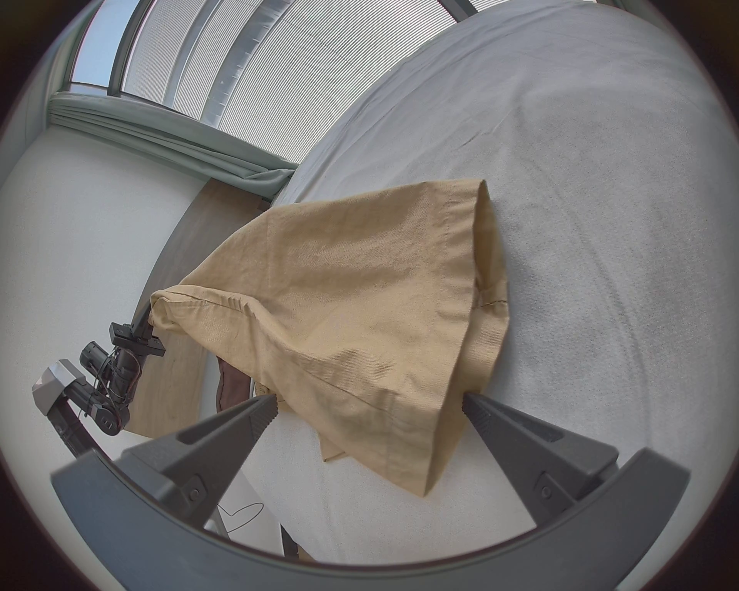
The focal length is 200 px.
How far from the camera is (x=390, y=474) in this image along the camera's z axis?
0.088 m

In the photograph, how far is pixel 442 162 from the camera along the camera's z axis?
16.8cm

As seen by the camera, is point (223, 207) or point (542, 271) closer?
point (542, 271)

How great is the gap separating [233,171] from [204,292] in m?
1.228

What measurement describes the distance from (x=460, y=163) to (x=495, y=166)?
1.44 inches

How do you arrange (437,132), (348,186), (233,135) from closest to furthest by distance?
(437,132)
(348,186)
(233,135)

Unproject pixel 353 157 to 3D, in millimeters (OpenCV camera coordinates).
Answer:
(-32, -283, 361)

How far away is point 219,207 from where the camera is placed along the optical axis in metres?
0.989

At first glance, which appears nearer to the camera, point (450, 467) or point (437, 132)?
point (450, 467)

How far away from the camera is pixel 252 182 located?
100.8cm

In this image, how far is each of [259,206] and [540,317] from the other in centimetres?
153.6

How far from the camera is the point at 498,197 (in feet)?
0.386

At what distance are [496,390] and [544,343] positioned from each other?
3.6cm

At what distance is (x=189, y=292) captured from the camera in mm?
194

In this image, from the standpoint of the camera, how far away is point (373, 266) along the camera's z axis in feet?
0.464

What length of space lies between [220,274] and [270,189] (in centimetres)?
117.5

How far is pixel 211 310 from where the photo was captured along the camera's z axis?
0.186m

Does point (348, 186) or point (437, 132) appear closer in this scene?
point (437, 132)

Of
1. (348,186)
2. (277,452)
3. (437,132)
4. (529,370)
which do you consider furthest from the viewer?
(348,186)

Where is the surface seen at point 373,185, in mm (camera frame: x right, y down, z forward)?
(6, -153, 255)

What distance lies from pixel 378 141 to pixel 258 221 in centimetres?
26.2

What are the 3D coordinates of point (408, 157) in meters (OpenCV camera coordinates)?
(0.049, -0.170, 0.213)

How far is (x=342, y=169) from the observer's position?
0.382 m
